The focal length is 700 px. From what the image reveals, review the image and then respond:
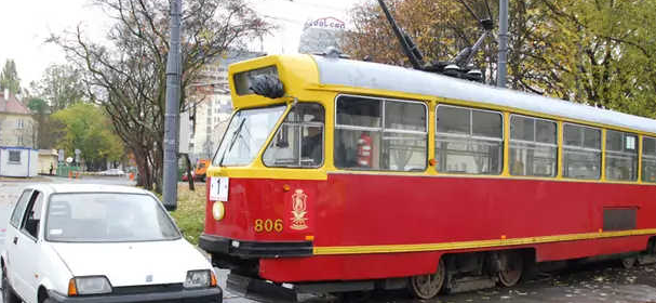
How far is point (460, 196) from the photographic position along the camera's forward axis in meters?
9.74

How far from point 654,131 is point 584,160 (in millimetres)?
2996

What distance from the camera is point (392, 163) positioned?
901 cm

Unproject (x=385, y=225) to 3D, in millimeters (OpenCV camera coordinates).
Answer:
(727, 939, 8889)

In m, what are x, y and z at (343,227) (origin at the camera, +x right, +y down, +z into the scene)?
(0.18, 0.93, 8.53)

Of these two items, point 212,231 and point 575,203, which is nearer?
point 212,231

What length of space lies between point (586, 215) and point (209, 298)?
7.80 meters

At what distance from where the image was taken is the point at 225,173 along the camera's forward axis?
8543 millimetres

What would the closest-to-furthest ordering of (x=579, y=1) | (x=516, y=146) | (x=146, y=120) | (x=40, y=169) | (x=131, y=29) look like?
(x=516, y=146) < (x=579, y=1) < (x=131, y=29) < (x=146, y=120) < (x=40, y=169)

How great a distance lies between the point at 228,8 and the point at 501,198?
21394mm

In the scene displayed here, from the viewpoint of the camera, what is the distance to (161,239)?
23.7ft

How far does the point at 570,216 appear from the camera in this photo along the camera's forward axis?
11623mm

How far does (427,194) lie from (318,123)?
75.1 inches

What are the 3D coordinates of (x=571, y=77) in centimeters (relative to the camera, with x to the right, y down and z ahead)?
(812, -247, 2334)

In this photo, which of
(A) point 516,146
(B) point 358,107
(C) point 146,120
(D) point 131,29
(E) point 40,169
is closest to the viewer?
(B) point 358,107

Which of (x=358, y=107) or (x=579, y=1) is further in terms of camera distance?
(x=579, y=1)

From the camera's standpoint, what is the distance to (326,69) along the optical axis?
8595 mm

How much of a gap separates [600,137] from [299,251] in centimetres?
685

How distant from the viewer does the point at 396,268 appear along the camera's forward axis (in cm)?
898

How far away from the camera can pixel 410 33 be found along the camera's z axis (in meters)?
27.0

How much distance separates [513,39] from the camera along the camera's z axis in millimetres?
23151

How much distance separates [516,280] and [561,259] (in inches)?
36.4

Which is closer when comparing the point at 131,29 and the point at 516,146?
the point at 516,146
